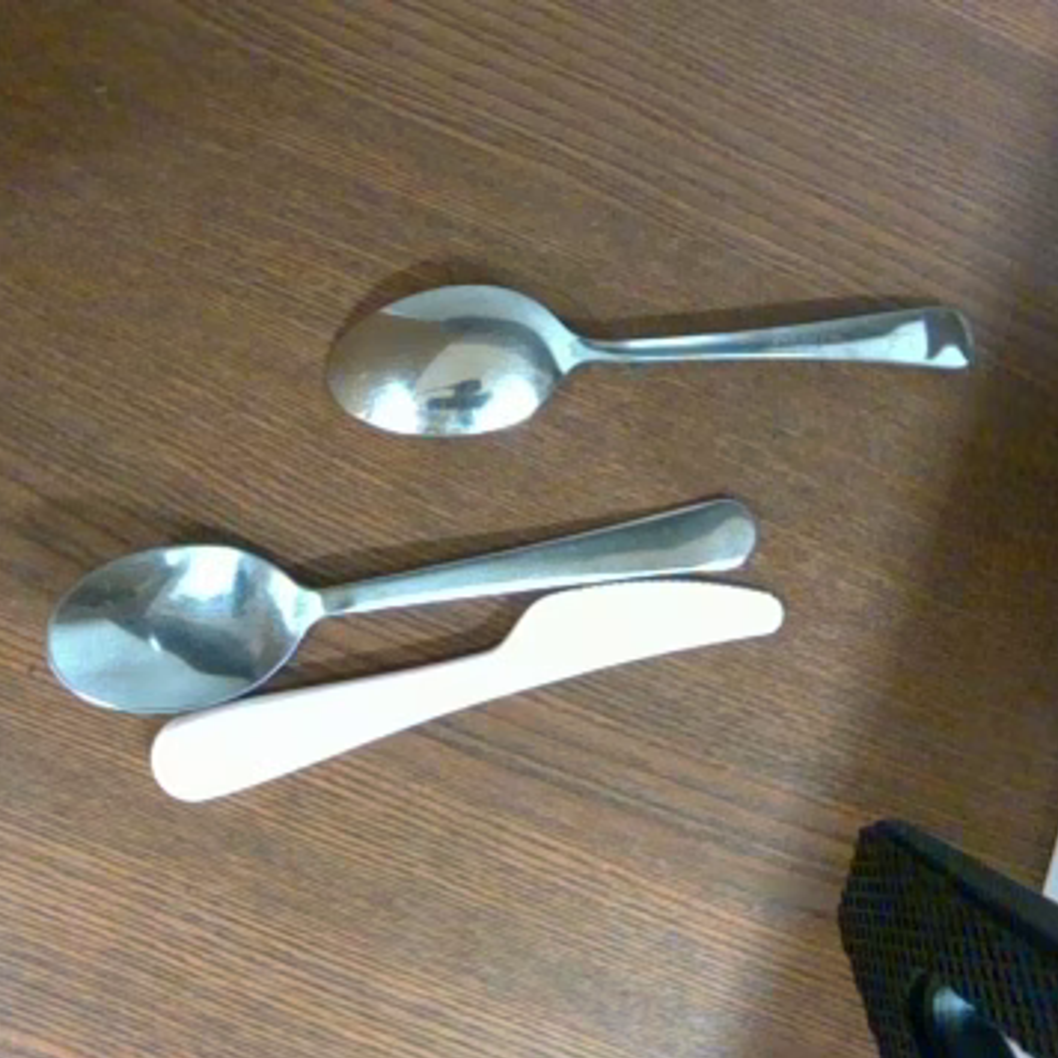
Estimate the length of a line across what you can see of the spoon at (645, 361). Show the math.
Actual size: about 18.9 cm
Endpoints: (331, 361), (967, 361)
Apparent size = 967 - 331 = 636 px
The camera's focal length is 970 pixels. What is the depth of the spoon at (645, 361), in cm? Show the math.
Distance = focal length * actual size / apparent size = 970 * 18.9 / 636 = 28.8 cm
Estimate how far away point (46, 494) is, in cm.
25.5
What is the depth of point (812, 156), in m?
0.291
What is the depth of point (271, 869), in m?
0.248
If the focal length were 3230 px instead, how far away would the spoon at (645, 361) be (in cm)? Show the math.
Distance = focal length * actual size / apparent size = 3230 * 18.9 / 636 = 96.0 cm
